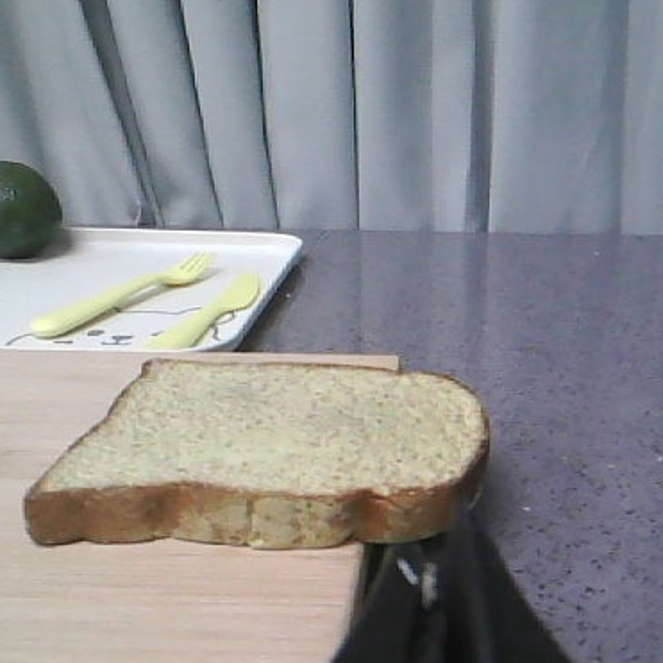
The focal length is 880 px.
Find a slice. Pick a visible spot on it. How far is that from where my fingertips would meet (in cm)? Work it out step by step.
Where the fingertips would meet: at (449, 608), depth ~ 11.7 cm
Slice: at (240, 454), depth ~ 29.9 cm
Forward = object depth - fingertip depth = 29.9 - 11.7 = 18.2 cm
Right of the fingertips ~ -6.6 cm
Down from the fingertips ~ -0.2 cm
Distance = sqrt(forward**2 + right**2 + down**2) = sqrt(18.2**2 + (-6.6)**2 + (-0.2)**2) = 19.4 cm
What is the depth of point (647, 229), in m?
0.774
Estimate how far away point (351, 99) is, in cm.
74.1
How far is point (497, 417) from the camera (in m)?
0.413
